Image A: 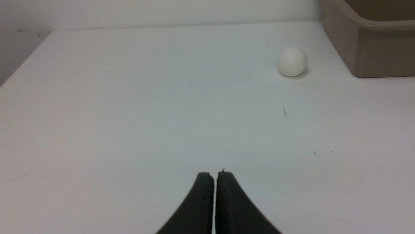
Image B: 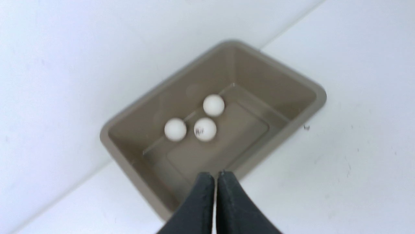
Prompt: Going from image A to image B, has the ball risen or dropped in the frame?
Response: dropped

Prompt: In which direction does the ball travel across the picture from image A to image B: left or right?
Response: left

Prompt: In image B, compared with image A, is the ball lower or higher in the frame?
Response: lower

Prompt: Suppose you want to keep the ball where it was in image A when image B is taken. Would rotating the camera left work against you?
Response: no

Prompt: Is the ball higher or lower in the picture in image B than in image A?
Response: lower

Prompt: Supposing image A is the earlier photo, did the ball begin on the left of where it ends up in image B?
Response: no

